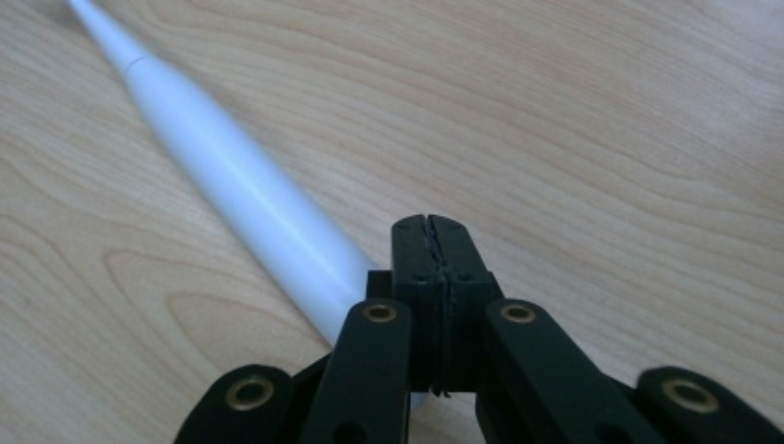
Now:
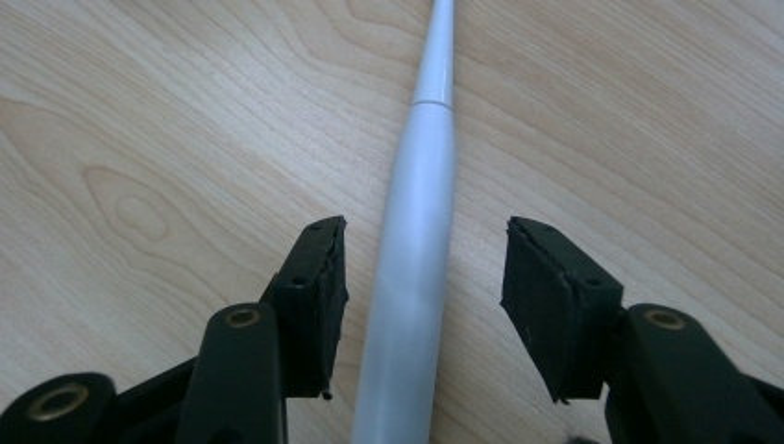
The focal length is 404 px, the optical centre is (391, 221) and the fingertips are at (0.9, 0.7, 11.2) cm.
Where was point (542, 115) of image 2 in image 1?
[382, 48]
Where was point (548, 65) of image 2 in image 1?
[385, 10]
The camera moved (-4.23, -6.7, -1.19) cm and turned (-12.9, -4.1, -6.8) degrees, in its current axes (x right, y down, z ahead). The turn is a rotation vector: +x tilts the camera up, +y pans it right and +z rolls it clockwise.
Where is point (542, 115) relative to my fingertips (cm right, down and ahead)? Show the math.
Match in image 1: (382, 48)
Lens distortion: small
With the camera's turn undone = (382, 48) rotated by (12.9, 4.1, 6.8) degrees = (441, -72)
Disparity in y = -72 - 115 = -187 px
Pixels from centre = -72 - 221 = -293 px
Depth = (focal length * move down - pixels from centre * move ahead) / disparity = (404 * (-6.7) - (-293) * (-1.19)) / (-187) = (-2706.8 - 348.67) / (-187) = -3055.47 / (-187) = 16.3 cm
Right of the camera = (x - centre x) * depth / focal length = (542 - 391) * 16.3 / 404 = 6.1 cm
Down from the camera = (y - centre y) * depth / focal length = (115 - 221) * 16.3 / 404 = -4.3 cm
Offset = (right, down, depth) - fingertips = (6.1, -4.3, 16.3) - (0.9, 0.7, 11.2) = (5.2, -5.0, 5.1) cm
If I closed now, would that point be between the fingertips? no
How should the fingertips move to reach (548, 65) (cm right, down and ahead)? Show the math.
Match in image 1: (385, 10)
Lens distortion: small
With the camera's turn undone = (385, 10) rotated by (12.9, 4.1, 6.8) degrees = (451, -122)
Disparity in y = -122 - 65 = -187 px
Pixels from centre = -122 - 221 = -343 px
Depth = (focal length * move down - pixels from centre * move ahead) / disparity = (404 * (-6.7) - (-343) * (-1.19)) / (-187) = (-2706.8 - 408.17) / (-187) = -3114.97 / (-187) = 16.7 cm
Right of the camera = (x - centre x) * depth / focal length = (548 - 391) * 16.7 / 404 = 6.5 cm
Down from the camera = (y - centre y) * depth / focal length = (65 - 221) * 16.7 / 404 = -6.4 cm
Offset = (right, down, depth) - fingertips = (6.5, -6.4, 16.7) - (0.9, 0.7, 11.2) = (5.6, -7.1, 5.5) cm
If I closed now, would that point be between the fingertips? no
